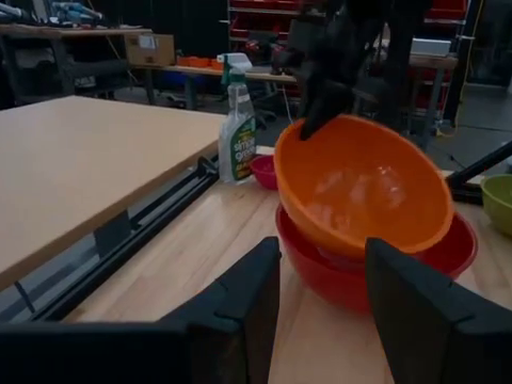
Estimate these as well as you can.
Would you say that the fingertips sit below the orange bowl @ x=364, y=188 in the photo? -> Yes.
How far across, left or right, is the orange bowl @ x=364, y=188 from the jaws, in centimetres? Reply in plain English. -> Measured left/right from the fingertips, the orange bowl @ x=364, y=188 sits 7.6 cm right.
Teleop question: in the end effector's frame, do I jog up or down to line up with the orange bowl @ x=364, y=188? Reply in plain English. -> In the gripper's own frame, the vertical direction toward the orange bowl @ x=364, y=188 is down.
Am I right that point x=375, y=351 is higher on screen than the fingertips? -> No.
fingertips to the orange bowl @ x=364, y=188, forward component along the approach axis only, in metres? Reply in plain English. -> The fingertips would draw level with the orange bowl @ x=364, y=188 after a forward move of 0.346 m.
